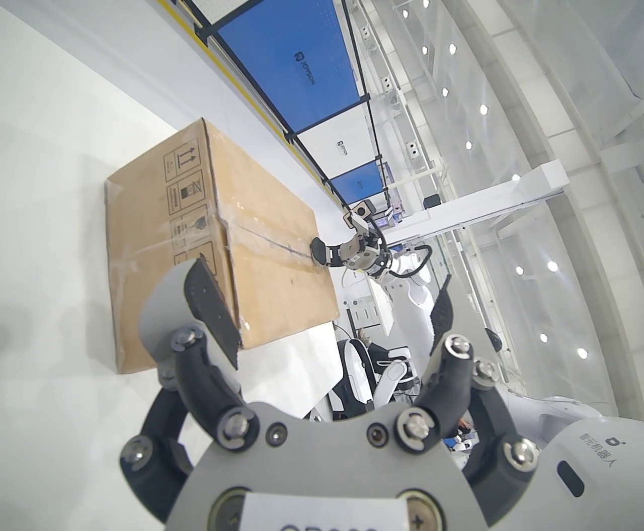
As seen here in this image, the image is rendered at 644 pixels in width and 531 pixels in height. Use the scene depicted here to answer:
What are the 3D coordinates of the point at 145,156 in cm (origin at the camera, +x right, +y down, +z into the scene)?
(-22.1, -13.4, 28.1)

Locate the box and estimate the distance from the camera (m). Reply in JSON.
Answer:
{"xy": [271, 242], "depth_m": 0.322}

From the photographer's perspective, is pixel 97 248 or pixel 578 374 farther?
pixel 578 374

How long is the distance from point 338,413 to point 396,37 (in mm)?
8218

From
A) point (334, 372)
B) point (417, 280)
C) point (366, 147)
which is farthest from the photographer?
point (366, 147)

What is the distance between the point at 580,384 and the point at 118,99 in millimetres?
8273

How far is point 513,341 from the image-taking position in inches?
234.87

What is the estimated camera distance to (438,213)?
535.0 centimetres

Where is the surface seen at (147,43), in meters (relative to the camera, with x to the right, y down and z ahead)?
(-0.980, -1.214, 1.194)

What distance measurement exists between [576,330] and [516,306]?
4.398 ft

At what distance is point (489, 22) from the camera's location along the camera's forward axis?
4.334 metres

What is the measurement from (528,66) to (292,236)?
6864 mm

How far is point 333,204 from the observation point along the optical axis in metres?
4.541

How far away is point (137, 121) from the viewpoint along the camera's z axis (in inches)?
14.01

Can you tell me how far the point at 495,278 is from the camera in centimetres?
620.1

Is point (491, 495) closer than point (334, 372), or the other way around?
point (491, 495)

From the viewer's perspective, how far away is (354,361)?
6.681 ft

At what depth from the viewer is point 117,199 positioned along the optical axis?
11.23 inches
